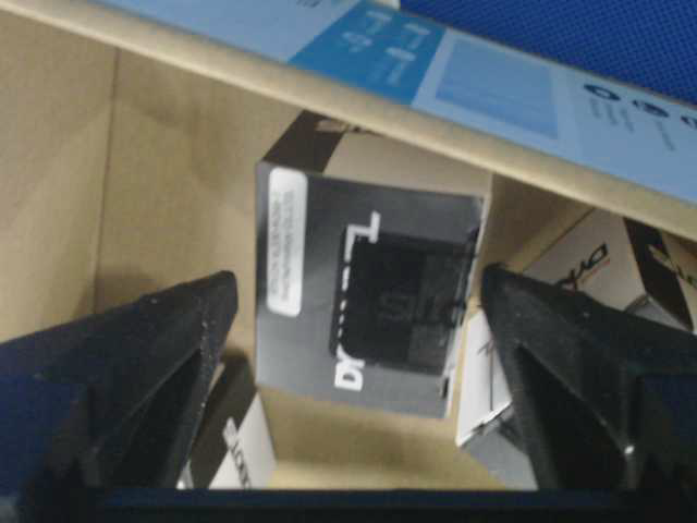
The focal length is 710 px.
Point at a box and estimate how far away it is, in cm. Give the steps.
Location: (364, 264)
Endpoints: (257, 245), (468, 284)
Span in pixels = sqrt((468 - 257)**2 + (284 - 245)**2) = 215 px
Physical span ~ 4.6 cm
Distance = focal length * physical span / span in pixels = 710 * 4.6 / 215 = 15.2 cm
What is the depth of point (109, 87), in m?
0.197
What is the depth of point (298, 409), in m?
0.243
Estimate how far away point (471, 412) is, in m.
0.174
